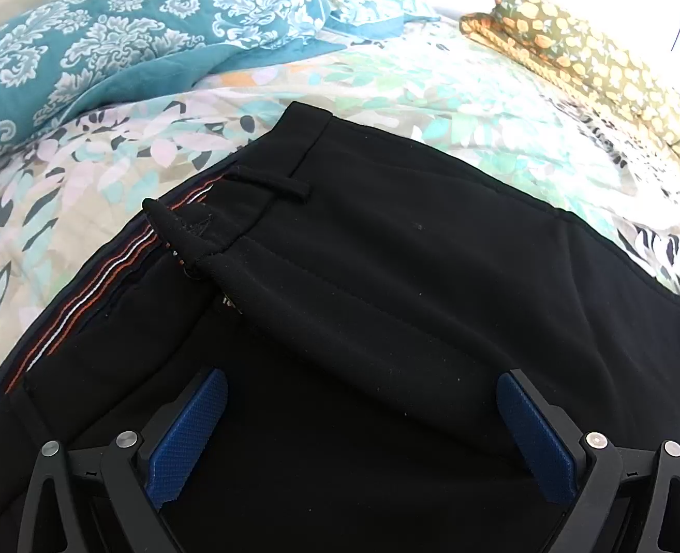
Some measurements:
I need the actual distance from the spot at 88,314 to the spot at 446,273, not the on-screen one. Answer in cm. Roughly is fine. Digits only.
16

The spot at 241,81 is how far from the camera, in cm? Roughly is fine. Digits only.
28

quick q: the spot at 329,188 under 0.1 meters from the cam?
No

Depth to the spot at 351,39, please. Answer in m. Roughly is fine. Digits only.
0.44

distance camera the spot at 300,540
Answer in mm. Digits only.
72

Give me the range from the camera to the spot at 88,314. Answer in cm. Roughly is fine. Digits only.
10

